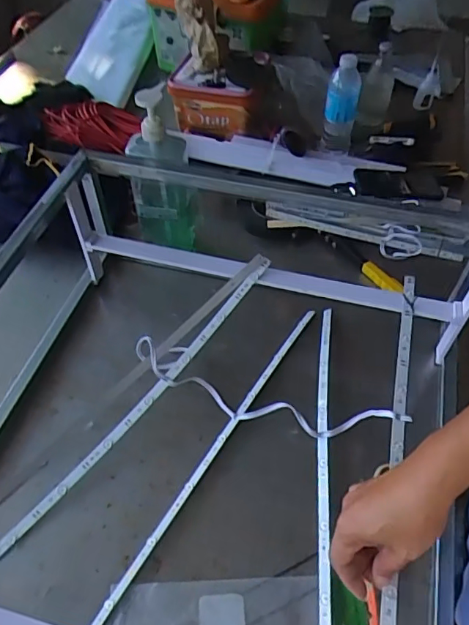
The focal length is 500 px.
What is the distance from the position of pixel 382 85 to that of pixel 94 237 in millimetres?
728

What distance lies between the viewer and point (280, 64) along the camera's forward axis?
108.8 centimetres

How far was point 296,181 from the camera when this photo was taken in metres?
1.003

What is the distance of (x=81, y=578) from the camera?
22.70 inches

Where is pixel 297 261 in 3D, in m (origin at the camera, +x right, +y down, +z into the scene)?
(0.116, -0.093, 0.913)

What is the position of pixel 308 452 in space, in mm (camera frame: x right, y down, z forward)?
(98, 186, 663)

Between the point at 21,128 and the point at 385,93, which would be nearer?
the point at 21,128

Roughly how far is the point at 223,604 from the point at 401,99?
42.26 inches

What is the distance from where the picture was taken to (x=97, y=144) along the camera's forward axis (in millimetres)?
995

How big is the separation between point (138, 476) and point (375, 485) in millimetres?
326

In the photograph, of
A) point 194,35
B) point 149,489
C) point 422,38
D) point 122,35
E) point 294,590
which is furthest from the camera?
point 422,38

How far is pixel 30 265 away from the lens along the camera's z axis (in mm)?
844

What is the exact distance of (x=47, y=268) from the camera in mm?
851

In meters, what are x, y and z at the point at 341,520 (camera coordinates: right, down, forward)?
(0.097, 0.188, 0.451)

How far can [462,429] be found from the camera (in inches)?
16.00

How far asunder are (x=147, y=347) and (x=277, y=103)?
26.68 inches

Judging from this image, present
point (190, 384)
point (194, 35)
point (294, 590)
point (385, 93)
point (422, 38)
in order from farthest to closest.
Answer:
point (422, 38) > point (385, 93) > point (194, 35) > point (190, 384) > point (294, 590)

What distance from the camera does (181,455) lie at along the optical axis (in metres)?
0.671

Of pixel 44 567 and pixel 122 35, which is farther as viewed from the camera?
pixel 122 35

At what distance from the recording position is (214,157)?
1.027 m

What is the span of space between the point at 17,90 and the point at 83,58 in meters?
0.184

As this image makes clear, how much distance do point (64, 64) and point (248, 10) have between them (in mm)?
543

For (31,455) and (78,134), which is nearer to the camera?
(31,455)
